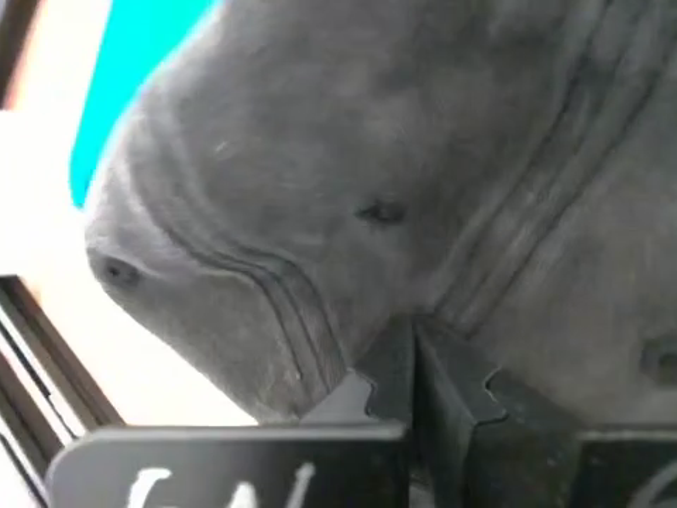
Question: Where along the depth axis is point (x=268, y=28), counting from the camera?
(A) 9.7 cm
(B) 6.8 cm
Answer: A

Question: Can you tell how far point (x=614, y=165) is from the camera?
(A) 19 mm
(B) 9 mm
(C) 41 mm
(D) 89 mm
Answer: D

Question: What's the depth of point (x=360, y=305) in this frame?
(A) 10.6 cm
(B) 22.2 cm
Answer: A

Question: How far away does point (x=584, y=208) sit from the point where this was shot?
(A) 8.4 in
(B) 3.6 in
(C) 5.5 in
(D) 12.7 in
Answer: B

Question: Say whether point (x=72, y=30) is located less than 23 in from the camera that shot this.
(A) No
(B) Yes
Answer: B

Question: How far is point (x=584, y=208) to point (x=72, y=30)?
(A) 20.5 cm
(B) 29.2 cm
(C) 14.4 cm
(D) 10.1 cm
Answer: B

